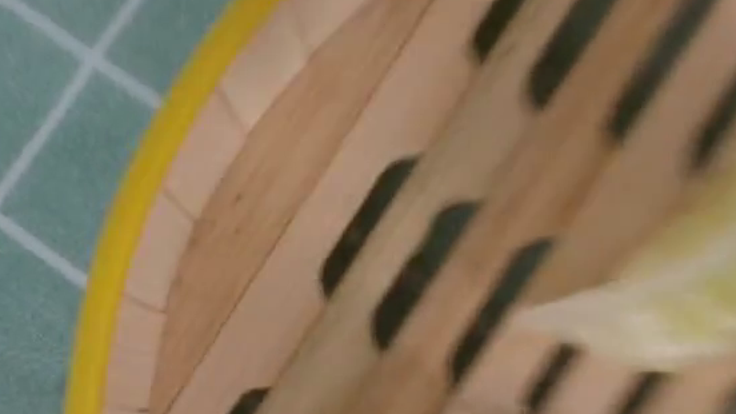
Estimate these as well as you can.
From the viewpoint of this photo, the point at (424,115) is 229 mm away.
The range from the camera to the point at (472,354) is 225 mm.
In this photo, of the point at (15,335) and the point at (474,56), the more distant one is the point at (15,335).
